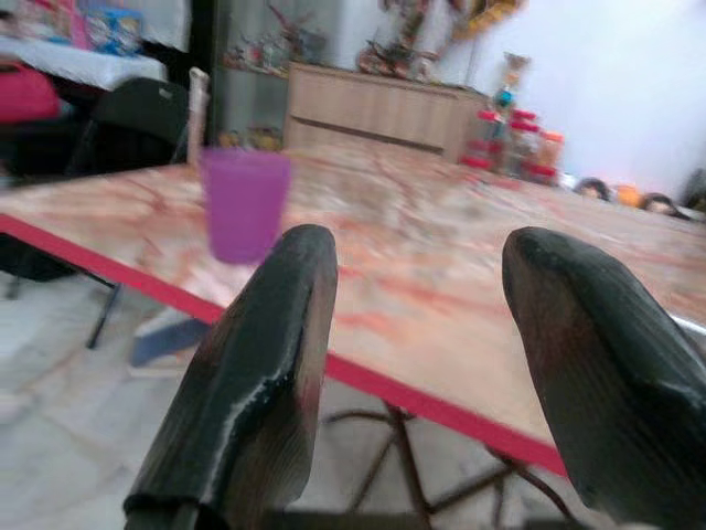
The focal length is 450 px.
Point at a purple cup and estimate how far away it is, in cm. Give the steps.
Position in the image: (243, 204)
Opposite edges: (205, 206), (284, 206)
Apparent size = 284 - 205 = 79 px
Actual size ≈ 6.0 cm
Depth = focal length * actual size / apparent size = 450 * 6.0 / 79 = 34.2 cm
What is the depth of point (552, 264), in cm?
7.4
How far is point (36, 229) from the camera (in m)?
0.365
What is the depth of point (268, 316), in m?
0.062
